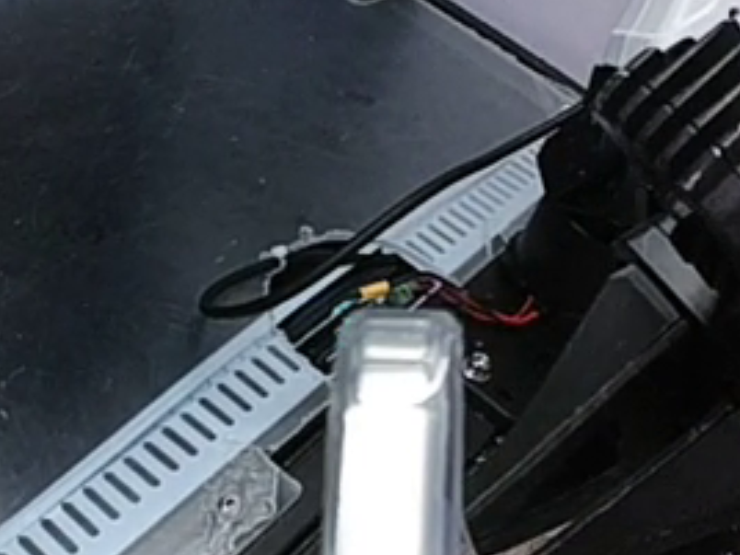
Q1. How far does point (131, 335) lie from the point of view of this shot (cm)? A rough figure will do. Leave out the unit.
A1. 40

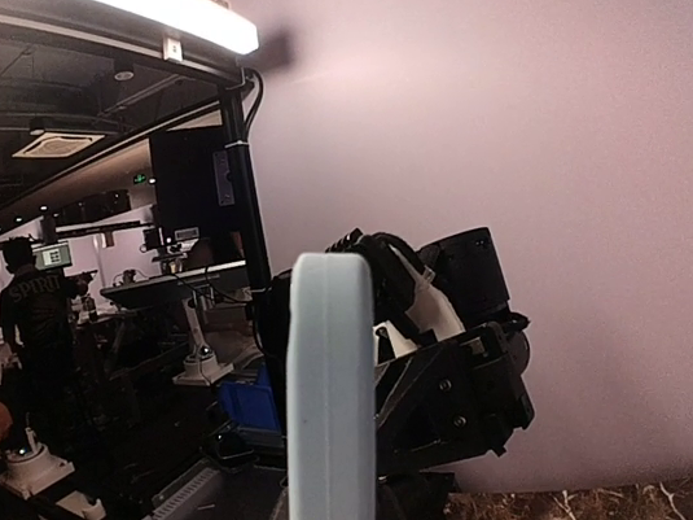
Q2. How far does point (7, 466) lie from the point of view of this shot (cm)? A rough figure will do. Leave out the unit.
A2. 69

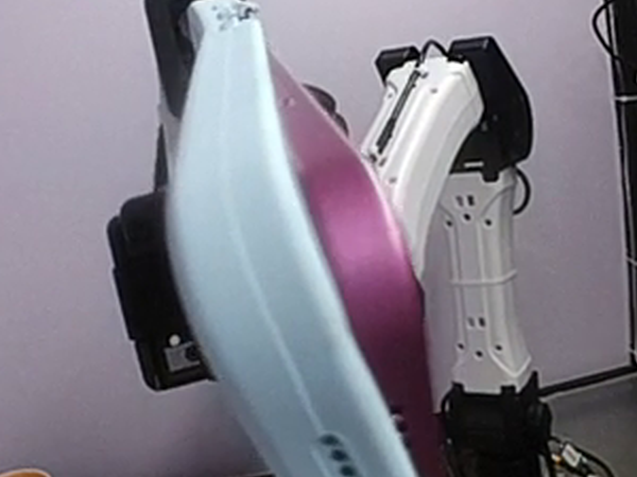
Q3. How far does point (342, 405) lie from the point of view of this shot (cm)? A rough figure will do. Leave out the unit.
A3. 6

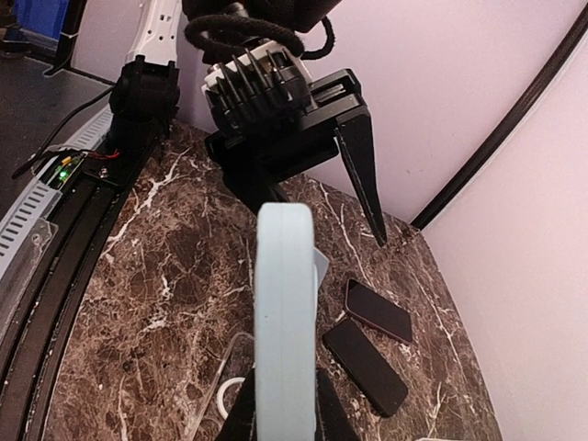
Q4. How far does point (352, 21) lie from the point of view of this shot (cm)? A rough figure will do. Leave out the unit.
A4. 52

